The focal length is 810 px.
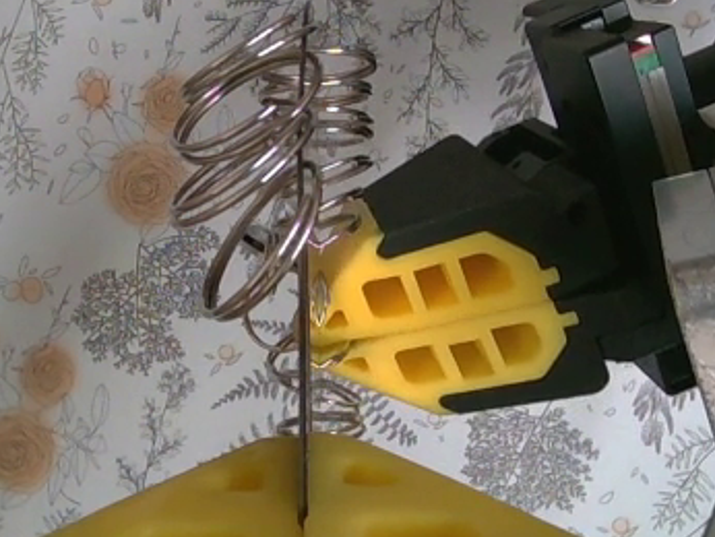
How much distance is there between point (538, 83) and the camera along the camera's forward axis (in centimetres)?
39.4

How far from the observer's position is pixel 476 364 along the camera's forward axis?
0.644ft

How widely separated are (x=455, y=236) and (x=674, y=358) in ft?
0.255

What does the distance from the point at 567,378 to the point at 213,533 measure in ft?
0.432

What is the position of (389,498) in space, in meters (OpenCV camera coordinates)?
(0.003, 0.021, 0.077)

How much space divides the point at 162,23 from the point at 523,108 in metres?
0.184

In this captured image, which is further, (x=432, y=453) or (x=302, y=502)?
(x=432, y=453)

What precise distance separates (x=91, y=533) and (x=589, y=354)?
13.8 cm

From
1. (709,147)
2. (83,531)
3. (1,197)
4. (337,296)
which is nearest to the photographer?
(83,531)

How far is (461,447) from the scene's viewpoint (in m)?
0.403

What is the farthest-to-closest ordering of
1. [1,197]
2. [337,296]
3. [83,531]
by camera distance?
[1,197]
[337,296]
[83,531]

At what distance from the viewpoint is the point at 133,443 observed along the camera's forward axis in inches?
15.70

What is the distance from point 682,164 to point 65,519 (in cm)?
34.5

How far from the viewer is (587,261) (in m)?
0.179

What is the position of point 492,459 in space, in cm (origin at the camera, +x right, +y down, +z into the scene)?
(6.3, 9.0, 40.3)

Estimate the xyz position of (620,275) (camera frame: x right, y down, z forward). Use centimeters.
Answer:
(5.6, 0.1, 18.0)

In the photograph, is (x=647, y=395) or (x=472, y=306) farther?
(x=647, y=395)

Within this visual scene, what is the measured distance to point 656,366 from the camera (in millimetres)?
220

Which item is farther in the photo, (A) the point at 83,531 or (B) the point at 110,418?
(B) the point at 110,418

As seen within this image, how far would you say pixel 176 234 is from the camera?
39.2cm

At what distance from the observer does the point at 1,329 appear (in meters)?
0.394

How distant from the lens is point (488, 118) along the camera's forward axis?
39.5cm
